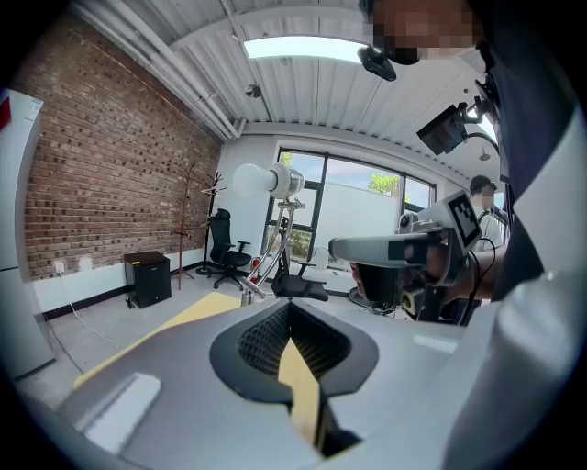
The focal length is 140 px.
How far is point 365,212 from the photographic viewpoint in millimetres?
2471

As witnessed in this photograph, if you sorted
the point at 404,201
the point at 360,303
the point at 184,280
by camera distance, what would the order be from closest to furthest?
the point at 184,280 → the point at 360,303 → the point at 404,201

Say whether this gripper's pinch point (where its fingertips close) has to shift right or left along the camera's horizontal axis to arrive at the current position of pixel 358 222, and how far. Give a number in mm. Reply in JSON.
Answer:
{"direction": "right", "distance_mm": 1299}

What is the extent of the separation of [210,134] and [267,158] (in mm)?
1157

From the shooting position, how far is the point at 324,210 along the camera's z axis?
8.360 feet

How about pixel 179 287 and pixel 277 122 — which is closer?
pixel 179 287

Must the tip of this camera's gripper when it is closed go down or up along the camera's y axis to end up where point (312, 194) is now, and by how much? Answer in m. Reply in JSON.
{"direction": "up", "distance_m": 0.791}

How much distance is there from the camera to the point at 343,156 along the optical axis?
245.3 centimetres

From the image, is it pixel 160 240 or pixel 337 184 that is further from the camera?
pixel 337 184

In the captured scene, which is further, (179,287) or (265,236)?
(265,236)

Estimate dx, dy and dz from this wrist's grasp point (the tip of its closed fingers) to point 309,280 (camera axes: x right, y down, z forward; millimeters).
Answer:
(162, 365, 1057)

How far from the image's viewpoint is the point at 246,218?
7.954 feet

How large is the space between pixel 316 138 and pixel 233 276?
9.232ft

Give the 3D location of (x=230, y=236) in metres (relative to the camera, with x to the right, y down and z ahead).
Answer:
(-1.096, 0.066, 2.432)

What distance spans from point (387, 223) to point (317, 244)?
148.7 centimetres

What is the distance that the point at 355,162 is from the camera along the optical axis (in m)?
2.426

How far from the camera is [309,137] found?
7.278 ft

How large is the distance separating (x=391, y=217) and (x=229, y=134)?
346.4 centimetres

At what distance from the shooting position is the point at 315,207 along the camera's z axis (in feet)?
8.371

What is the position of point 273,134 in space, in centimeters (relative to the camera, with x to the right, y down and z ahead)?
(-31.0, -187.3, 229.8)

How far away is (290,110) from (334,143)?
3.127ft

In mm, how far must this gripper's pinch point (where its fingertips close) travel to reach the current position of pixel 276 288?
1351

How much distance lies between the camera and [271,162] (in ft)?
7.673

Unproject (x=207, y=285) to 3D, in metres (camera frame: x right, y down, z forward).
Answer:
(-1.217, 0.787, 1.795)

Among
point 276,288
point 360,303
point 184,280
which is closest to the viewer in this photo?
point 276,288

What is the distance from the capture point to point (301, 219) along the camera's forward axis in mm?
2609

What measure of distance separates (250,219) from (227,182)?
0.890 metres
